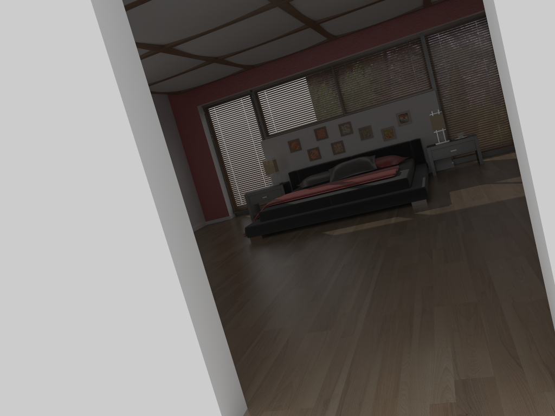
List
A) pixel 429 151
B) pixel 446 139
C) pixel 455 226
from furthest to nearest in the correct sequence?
pixel 446 139
pixel 429 151
pixel 455 226

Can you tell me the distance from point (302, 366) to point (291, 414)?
388 millimetres

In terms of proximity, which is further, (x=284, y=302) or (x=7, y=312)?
(x=284, y=302)

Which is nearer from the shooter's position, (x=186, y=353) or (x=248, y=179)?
(x=186, y=353)

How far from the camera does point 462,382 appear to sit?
178 cm

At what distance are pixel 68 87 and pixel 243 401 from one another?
1.41m

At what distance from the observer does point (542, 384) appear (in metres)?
1.64

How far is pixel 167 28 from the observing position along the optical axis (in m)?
4.38

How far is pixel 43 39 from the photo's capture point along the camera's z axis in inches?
68.0

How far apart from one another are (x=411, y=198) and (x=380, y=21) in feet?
9.99

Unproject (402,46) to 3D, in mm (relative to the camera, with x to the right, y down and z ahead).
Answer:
(1951, -2516, 7475)

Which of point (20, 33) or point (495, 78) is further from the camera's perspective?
point (495, 78)

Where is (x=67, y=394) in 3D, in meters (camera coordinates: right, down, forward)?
(-0.89, 0.79, 2.05)

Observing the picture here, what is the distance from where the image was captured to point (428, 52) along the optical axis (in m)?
7.38

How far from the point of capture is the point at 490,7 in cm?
137

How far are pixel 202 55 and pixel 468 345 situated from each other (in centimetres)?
499

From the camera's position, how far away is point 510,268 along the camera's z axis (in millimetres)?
2731

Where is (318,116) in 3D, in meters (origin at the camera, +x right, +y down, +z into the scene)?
(0.70, -1.53, 8.08)

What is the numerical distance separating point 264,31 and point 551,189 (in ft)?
15.4

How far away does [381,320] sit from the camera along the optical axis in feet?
8.30

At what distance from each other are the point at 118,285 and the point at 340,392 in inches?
38.6

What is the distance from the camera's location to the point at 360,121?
7.62m

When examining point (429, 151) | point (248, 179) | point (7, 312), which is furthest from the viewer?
point (248, 179)
